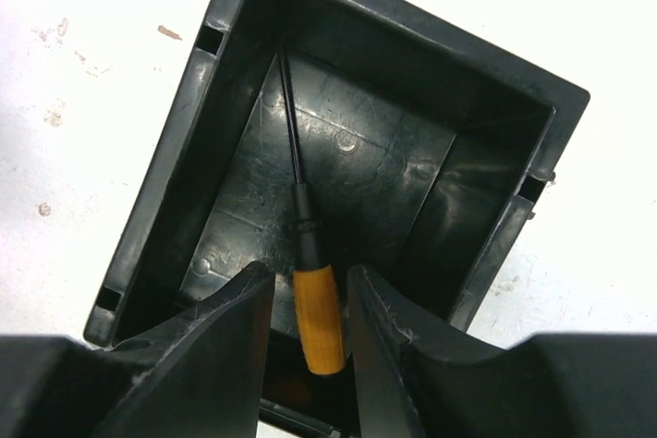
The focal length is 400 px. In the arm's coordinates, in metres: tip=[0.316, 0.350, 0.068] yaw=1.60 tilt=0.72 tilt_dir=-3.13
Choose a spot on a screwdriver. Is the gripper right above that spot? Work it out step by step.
Screwdriver: at (318, 311)
Spot straight below the gripper: (308, 247)
Offset right in the image: about 0.005 m
Offset up in the image: about -0.029 m
Image right, in the arm's axes = (cos(yaw), sin(yaw)) = (cos(1.60), sin(1.60)) = (-0.029, 1.000)
Image up, in the arm's axes = (-sin(yaw), cos(yaw)) = (-1.000, -0.029)
Move = offset right * image right + offset up * image up = 0.005 * (-0.029, 1.000) + (-0.029) * (-1.000, -0.029) = (0.029, 0.006) m
Target = tip + move = (0.316, 0.350) + (0.029, 0.006) = (0.345, 0.356) m
Length of the move = sqrt(0.029^2 + 0.006^2) = 0.030 m
Lined up (within 0.02 m)? 0.030 >= 0.02, so no
